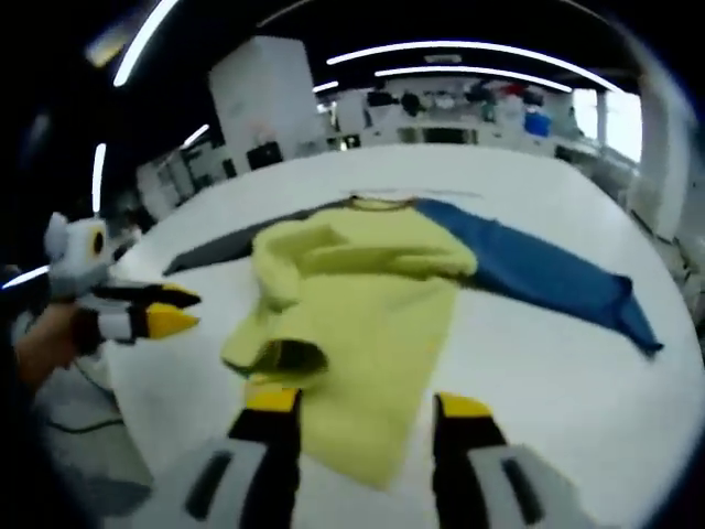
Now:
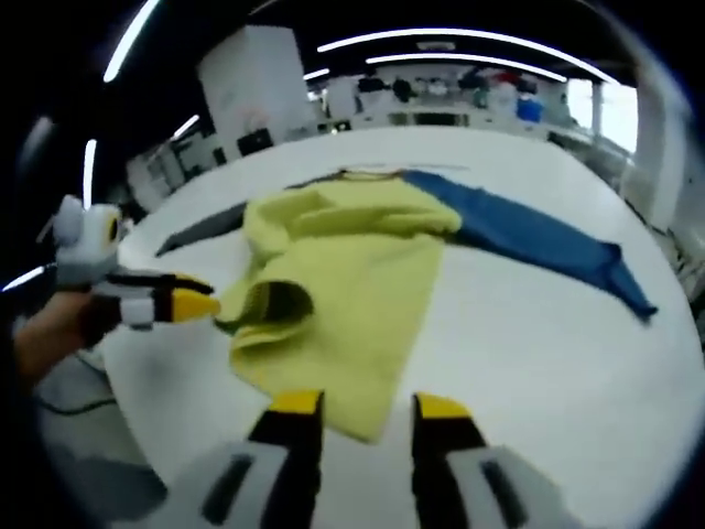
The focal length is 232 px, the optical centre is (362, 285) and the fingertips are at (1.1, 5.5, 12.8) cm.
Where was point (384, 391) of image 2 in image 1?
[397, 441]
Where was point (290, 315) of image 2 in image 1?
[303, 363]
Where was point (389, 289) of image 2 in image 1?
[402, 338]
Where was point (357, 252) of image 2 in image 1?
[370, 295]
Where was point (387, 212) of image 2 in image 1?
[400, 252]
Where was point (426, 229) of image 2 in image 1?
[440, 272]
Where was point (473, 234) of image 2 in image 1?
[488, 277]
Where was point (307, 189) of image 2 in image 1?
[319, 220]
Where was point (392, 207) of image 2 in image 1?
[406, 248]
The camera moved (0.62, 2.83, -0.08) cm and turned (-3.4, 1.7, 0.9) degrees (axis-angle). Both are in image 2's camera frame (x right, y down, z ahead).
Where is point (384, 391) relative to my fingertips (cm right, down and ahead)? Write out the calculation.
Same point in image 1: (397, 441)
Lens distortion: too large to triangulate
Estimated depth ≈ 12.9 cm
Right of the camera ≈ 1.3 cm
Down from the camera ≈ 6.4 cm
Offset = (right, down, depth) − fingertips = (1.3, 6.4, 12.9) − (1.1, 5.5, 12.8) = (0.2, 0.9, 0.1) cm
Between the fingers? yes
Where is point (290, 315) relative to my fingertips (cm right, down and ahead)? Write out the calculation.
Same point in image 1: (303, 363)
Lens distortion: too large to triangulate
Estimated depth ≈ 17.5 cm
Right of the camera ≈ -5.7 cm
Down from the camera ≈ 2.4 cm
Offset = (right, down, depth) − fingertips = (-5.7, 2.4, 17.5) − (1.1, 5.5, 12.8) = (-6.8, -3.1, 4.7) cm
Between the fingers? no
